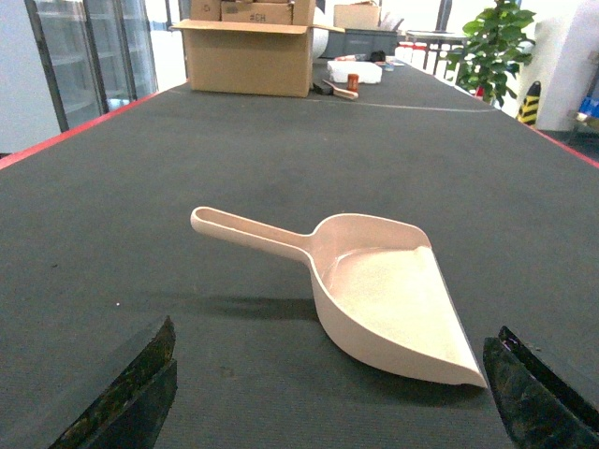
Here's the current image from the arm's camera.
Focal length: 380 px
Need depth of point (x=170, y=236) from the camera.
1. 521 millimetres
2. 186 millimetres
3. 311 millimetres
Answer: 1.
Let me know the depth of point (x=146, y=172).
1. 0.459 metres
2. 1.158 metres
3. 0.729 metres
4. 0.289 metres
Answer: 3.
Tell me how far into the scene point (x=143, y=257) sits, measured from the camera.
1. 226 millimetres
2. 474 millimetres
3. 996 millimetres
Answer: 2.
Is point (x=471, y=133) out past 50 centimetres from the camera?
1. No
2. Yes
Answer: 2.
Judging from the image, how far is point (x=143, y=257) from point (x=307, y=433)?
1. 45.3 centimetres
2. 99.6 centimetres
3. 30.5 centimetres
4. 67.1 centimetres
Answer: 3.
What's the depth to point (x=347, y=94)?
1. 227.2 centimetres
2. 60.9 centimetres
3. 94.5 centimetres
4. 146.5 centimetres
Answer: 4.
